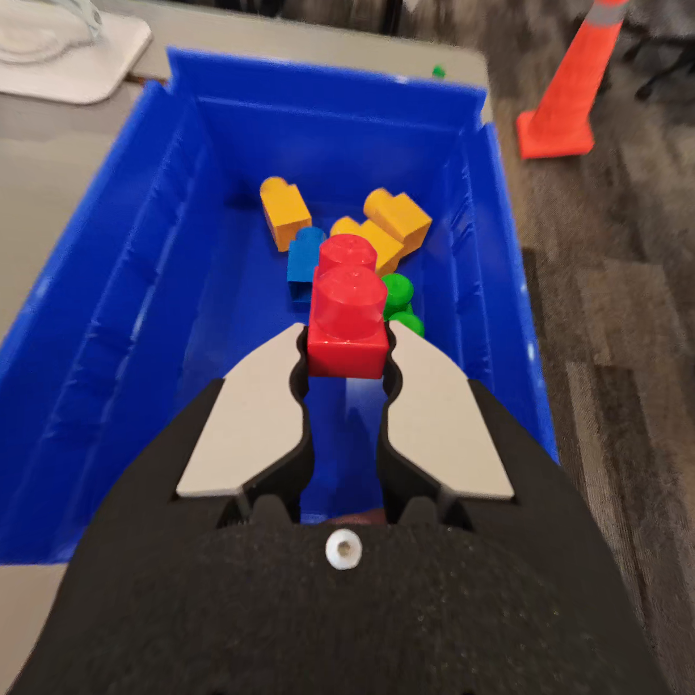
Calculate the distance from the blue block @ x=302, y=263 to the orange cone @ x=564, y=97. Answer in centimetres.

That's roughly 171.6 centimetres.

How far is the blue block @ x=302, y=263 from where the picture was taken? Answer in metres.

It's 0.217 metres away.

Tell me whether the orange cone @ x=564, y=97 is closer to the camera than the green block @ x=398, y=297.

no

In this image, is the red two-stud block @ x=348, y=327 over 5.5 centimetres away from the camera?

yes

